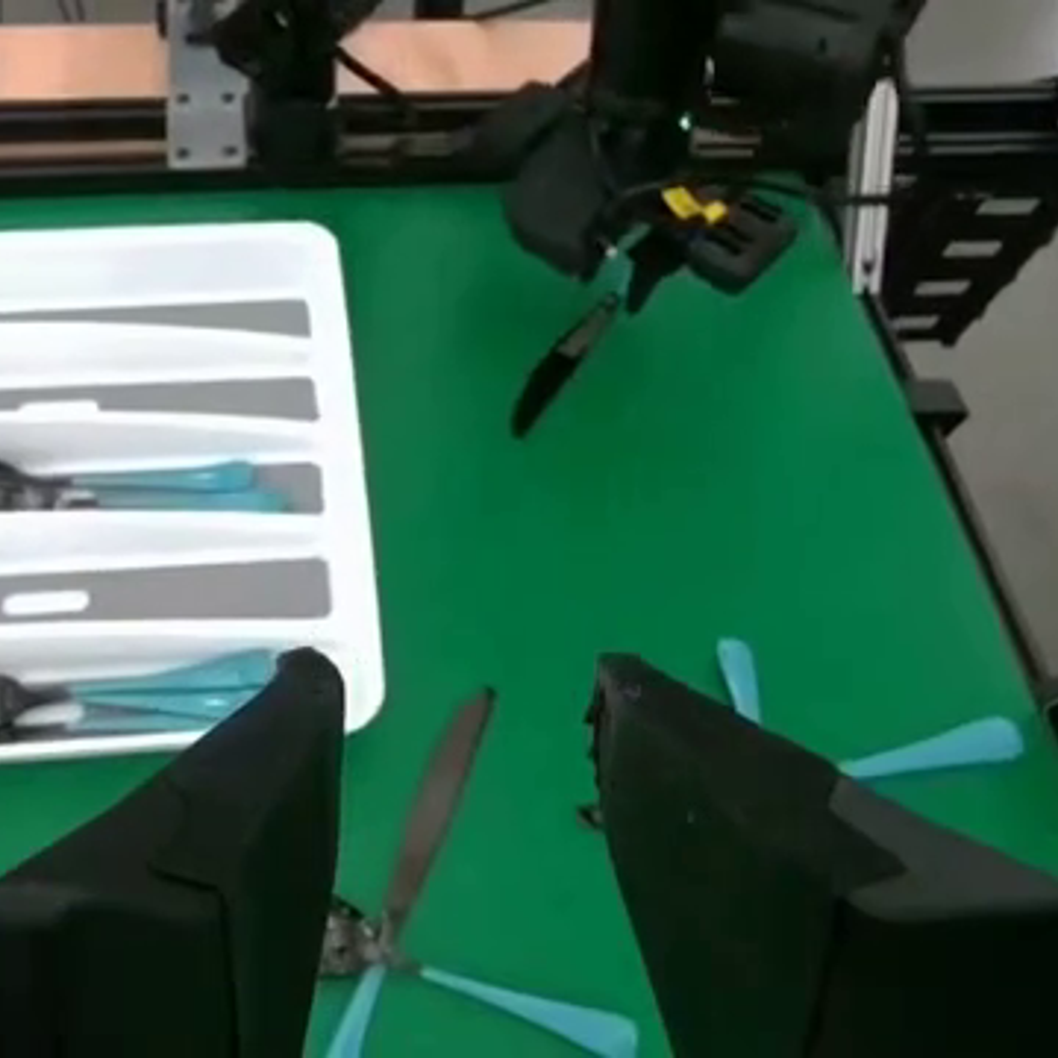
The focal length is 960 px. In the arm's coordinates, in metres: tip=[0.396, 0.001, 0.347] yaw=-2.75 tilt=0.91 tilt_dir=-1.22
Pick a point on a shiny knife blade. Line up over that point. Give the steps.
Shiny knife blade: pixel (436, 797)
Going straight down, the gripper lands at: (376, 1013)
Gap right in the image ≈ 0.028 m
Gap up in the image ≈ 0.092 m
Image right, in the arm's axes = (cos(yaw), sin(yaw)) = (cos(-2.75), sin(-2.75)) = (-0.924, -0.382)
Image up, in the arm's axes = (-sin(yaw), cos(yaw)) = (0.382, -0.924)
Move = gap right · image right + gap up · image up = 0.028 · (-0.924, -0.382) + 0.092 · (0.382, -0.924) = (0.009, -0.096) m
Goal = tip + move = (0.396, 0.001) + (0.009, -0.096) = (0.405, -0.095) m
Distance to move = √(0.009² + (-0.096)²) = 0.096 m
Lined up before the move (within 0.02 m)? 0.096 ≥ 0.02, so no
